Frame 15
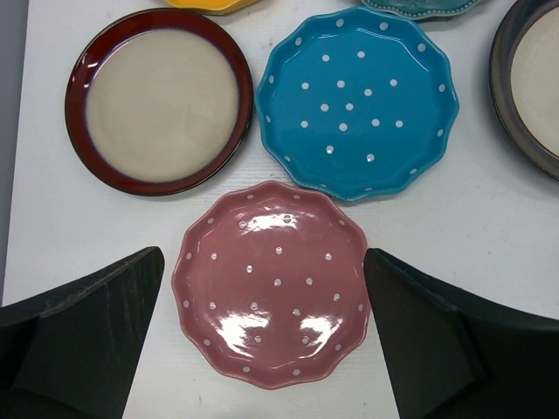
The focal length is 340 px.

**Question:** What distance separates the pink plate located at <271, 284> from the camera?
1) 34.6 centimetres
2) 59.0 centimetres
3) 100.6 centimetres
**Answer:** 1

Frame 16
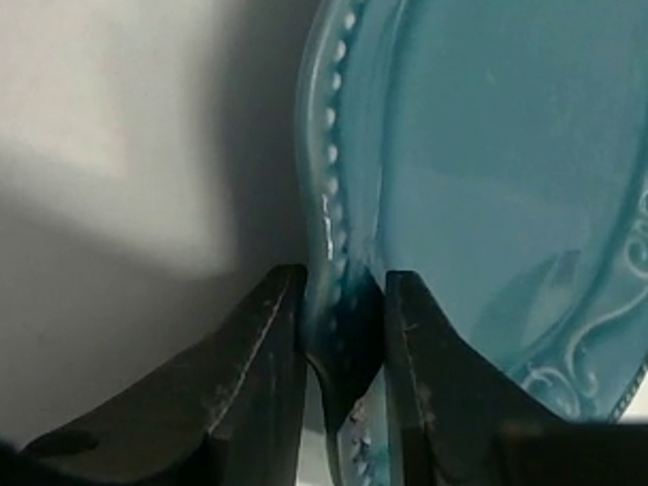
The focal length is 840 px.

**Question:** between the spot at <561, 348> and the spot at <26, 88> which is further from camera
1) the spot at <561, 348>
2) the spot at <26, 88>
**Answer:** 1

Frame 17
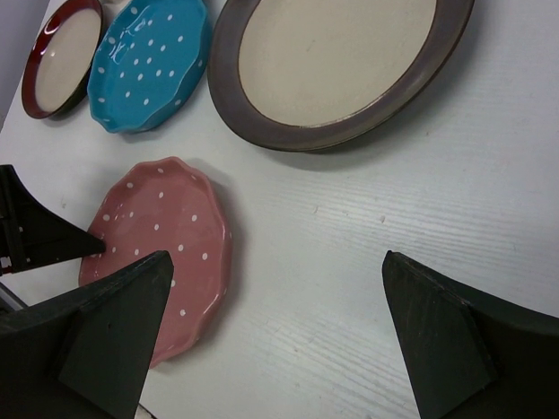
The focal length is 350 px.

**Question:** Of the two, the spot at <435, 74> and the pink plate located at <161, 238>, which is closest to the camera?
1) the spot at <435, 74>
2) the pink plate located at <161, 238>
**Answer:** 1

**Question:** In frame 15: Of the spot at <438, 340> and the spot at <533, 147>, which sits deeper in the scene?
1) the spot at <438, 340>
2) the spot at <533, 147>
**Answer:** 2

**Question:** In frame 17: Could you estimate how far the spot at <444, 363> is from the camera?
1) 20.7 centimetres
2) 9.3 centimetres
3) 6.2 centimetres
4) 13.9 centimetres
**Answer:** 2

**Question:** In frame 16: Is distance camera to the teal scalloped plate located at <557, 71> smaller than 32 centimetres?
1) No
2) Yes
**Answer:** 2

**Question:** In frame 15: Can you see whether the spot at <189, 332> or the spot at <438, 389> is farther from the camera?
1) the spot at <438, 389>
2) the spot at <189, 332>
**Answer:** 2

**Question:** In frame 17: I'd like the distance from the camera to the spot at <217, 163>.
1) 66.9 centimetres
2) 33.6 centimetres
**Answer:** 2

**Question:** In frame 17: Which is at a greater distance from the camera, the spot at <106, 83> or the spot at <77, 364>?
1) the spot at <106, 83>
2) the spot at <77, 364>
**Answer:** 1

